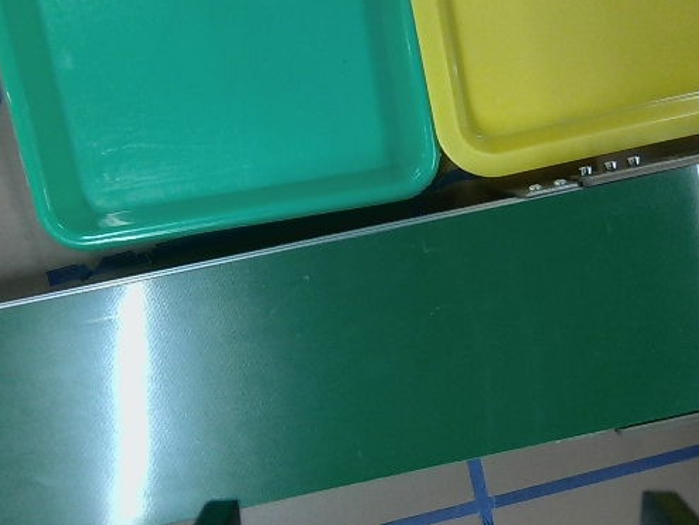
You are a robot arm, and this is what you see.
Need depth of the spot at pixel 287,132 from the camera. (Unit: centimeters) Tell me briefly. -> About 42.9 centimeters.
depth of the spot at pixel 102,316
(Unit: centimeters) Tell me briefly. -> About 38.2 centimeters.
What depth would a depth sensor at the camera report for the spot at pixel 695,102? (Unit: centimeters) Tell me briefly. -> Close to 41.5 centimeters.
